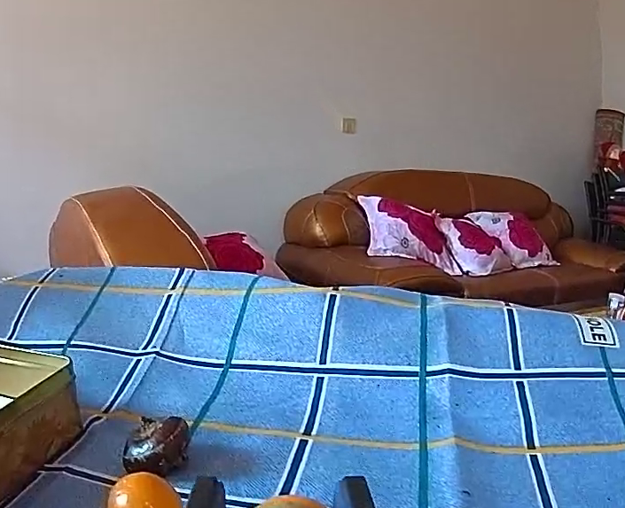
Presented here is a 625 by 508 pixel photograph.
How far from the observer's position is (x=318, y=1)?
2838mm

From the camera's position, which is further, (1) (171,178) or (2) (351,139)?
(2) (351,139)

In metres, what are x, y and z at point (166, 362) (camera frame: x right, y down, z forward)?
(-0.120, 0.087, 0.429)

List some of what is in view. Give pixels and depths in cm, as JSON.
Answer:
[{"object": "dark brown fruit", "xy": [157, 434], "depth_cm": 29.5}, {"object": "cloth-covered table", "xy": [579, 450], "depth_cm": 31.6}]

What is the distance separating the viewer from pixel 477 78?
11.238ft

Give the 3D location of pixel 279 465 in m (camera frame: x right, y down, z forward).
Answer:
(-0.019, 0.128, 0.313)

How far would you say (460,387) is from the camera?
38.8 cm

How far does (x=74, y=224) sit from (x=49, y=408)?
1.392m

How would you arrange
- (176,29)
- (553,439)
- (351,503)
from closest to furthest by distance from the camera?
1. (351,503)
2. (553,439)
3. (176,29)

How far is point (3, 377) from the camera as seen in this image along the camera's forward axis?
0.371 meters

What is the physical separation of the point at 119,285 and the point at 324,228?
85.93 inches

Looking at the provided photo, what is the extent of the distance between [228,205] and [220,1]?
1.093m

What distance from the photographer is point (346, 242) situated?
2.644 meters

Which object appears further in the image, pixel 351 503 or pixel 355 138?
pixel 355 138

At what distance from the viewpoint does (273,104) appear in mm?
2823

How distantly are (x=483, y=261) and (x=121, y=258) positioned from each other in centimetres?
182.5

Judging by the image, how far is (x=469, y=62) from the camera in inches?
133.07

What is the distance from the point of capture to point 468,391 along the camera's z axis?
38.4 centimetres
